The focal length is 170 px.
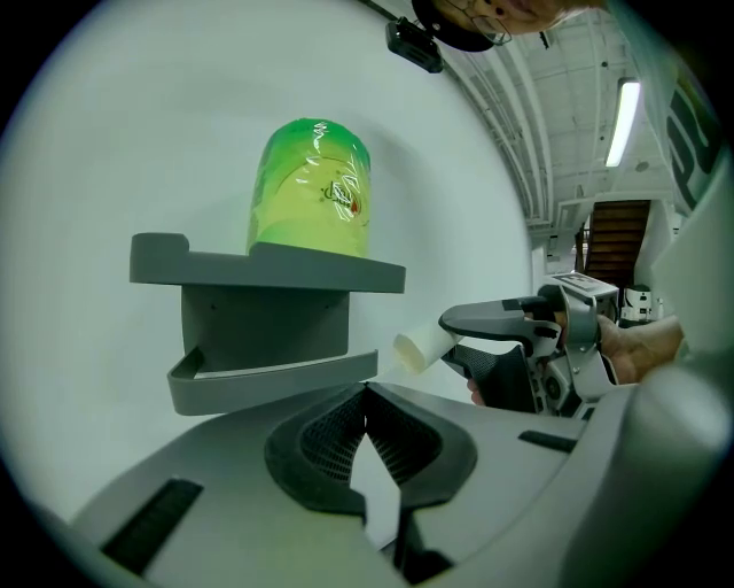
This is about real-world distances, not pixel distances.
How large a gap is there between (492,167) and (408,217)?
97.7cm

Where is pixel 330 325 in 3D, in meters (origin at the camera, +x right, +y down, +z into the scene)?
(-0.043, 0.036, 0.192)

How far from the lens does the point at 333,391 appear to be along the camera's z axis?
92mm

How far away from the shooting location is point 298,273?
8.0cm

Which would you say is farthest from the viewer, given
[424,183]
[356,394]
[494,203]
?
[494,203]

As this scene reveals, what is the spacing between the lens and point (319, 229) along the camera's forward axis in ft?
0.29

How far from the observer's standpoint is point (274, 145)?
8.6 cm

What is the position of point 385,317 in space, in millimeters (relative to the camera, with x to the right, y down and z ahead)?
(24, 33, 242)

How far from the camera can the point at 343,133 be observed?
9.3 centimetres

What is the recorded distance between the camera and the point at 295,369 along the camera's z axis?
9.2cm

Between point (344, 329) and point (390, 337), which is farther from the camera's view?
point (390, 337)

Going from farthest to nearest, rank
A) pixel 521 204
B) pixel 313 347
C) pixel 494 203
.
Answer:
pixel 521 204 > pixel 494 203 > pixel 313 347

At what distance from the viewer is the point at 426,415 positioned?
0.212ft

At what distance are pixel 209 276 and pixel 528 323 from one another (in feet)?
0.70

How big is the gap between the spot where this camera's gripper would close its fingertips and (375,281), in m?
0.06

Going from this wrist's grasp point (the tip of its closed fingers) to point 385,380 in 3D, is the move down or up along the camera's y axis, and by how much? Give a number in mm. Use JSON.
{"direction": "down", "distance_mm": 79}

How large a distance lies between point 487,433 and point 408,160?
375 millimetres

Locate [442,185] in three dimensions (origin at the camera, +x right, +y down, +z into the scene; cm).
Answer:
(16.7, -24.8, 34.0)

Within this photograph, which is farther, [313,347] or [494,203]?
[494,203]

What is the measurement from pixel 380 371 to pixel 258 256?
8.85 inches

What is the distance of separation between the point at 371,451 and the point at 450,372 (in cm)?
25.6

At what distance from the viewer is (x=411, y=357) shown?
154mm

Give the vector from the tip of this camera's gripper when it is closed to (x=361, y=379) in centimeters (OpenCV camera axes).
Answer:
(-1.3, 1.1, 1.3)

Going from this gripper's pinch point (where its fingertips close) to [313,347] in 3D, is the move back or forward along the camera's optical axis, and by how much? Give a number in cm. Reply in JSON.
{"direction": "forward", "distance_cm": 7.0}

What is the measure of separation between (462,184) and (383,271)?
1.652 ft

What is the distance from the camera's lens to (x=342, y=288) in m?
0.10

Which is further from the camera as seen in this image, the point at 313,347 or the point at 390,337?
the point at 390,337
